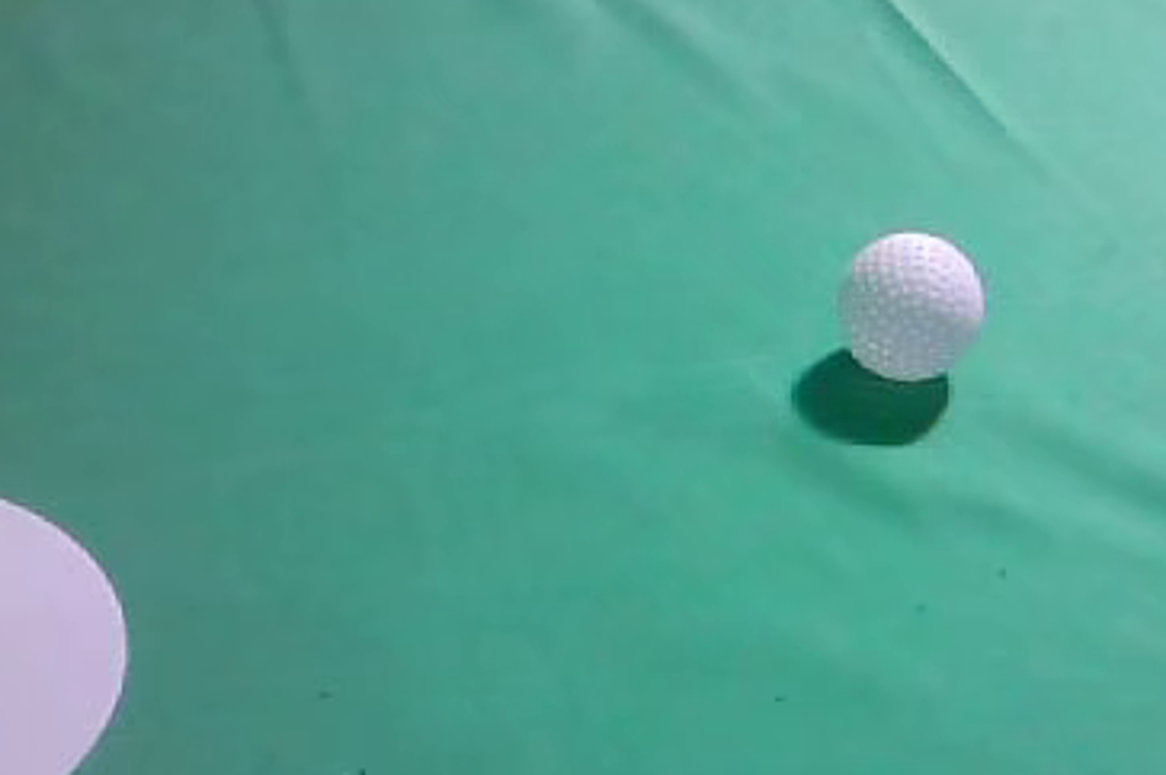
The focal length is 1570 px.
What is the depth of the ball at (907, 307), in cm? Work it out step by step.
True size ≈ 3.8 cm
Opposite edges: (840, 307), (985, 307)
Size in pixels = 985 - 840 = 145 px
Distance = focal length · true size / size in pixels = 1570 · 3.8 / 145 = 41.1 cm
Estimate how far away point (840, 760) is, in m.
0.342
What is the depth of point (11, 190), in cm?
47.9
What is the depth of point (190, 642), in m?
0.355
